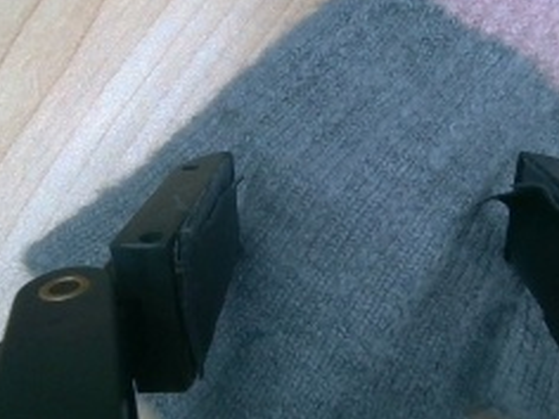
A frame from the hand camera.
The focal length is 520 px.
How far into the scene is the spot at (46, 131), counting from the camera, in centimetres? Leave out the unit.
13.2
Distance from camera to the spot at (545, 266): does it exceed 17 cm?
nope
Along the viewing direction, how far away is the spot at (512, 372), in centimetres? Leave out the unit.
10.3
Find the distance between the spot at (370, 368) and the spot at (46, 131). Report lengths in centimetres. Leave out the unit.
9.5
